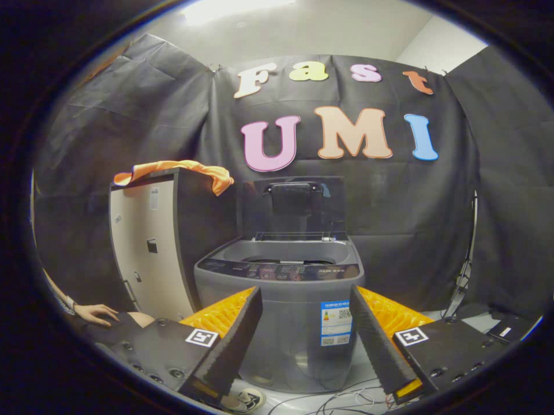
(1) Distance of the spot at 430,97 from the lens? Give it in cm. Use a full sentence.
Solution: The spot at 430,97 lies at roughly 61.5cm from the camera.
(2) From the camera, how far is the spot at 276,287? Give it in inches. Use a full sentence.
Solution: The range from the camera to the spot at 276,287 is 13.3in.
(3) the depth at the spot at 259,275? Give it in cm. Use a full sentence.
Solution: The distance from the camera to the spot at 259,275 is 36.9cm.
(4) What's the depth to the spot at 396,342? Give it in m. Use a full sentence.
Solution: Relative to the camera, the spot at 396,342 sits at a depth of 0.050m.
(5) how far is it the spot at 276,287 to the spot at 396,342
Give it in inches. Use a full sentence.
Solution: Measured point to point, the spot at 276,287 and the spot at 396,342 are 12.3in apart.
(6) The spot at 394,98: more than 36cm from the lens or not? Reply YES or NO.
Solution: YES
